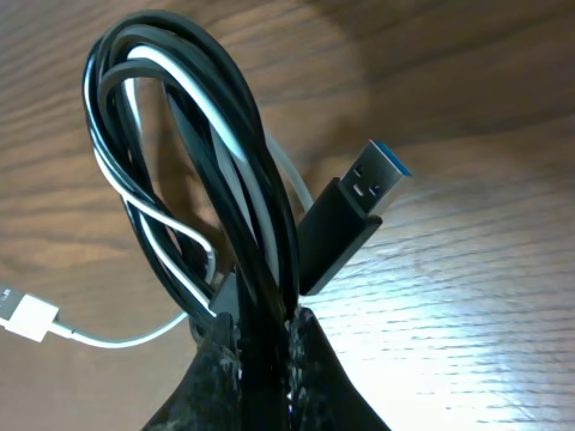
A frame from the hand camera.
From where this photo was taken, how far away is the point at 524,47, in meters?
Looking through the camera, the point at 524,47 is about 0.131 m away.

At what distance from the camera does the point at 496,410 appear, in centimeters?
The point at 496,410 is at a depth of 15.0 cm.

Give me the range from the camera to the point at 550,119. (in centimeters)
The point at 550,119 sits 13.1 cm from the camera.

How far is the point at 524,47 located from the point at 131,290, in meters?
The Euclidean distance from the point at 524,47 to the point at 131,290 measures 0.196 m.

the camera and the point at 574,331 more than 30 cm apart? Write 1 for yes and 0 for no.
0

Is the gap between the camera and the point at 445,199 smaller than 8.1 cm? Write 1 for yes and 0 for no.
0

